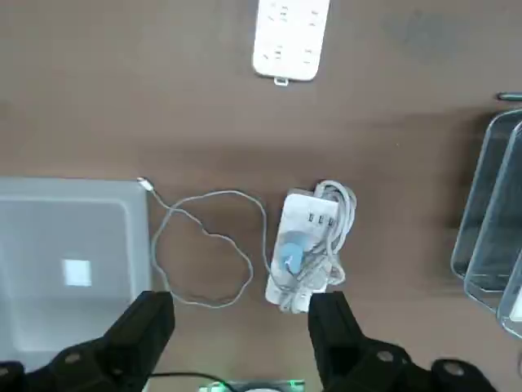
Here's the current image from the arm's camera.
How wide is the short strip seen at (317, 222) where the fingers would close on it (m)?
About 0.090 metres.
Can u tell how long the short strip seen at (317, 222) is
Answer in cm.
About 20.6 centimetres.
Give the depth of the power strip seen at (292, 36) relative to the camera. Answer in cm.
Somewhere near 37.0 centimetres.
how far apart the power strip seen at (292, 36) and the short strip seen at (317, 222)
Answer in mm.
Estimated: 238 millimetres.
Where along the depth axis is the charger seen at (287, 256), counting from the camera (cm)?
Roughly 41.9 centimetres from the viewpoint.
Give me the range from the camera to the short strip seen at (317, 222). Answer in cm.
That's 43.9 centimetres.
